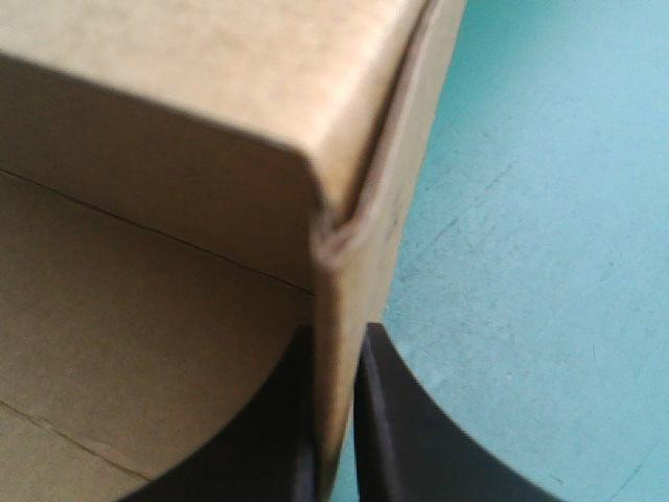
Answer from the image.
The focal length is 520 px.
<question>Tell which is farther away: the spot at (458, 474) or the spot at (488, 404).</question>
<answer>spot at (488, 404)</answer>
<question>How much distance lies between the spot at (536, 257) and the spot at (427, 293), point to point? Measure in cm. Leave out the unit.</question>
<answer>6.9</answer>
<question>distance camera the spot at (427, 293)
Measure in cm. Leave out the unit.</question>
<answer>27.9</answer>
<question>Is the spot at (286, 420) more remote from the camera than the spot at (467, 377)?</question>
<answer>No.</answer>
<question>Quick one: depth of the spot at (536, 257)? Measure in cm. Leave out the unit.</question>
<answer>29.4</answer>
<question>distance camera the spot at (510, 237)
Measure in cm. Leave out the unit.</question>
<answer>29.9</answer>
